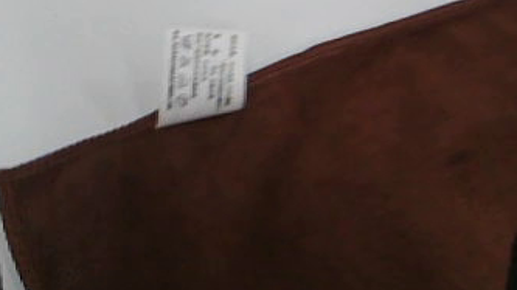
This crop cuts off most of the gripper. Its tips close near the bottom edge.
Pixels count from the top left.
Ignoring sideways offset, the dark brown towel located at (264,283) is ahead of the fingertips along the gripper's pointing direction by 3.5 inches.
